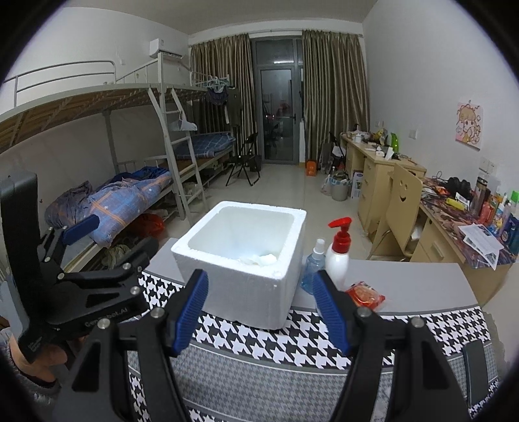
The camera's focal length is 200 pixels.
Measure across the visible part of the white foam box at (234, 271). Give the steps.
True size ≈ 22.7 cm
Opposite edges: (228, 320), (243, 202)
Size in the image = √((243 - 228)² + (320 - 202)²) = 119 px
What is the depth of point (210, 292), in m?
0.299
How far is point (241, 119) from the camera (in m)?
3.381
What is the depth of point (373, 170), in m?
1.521
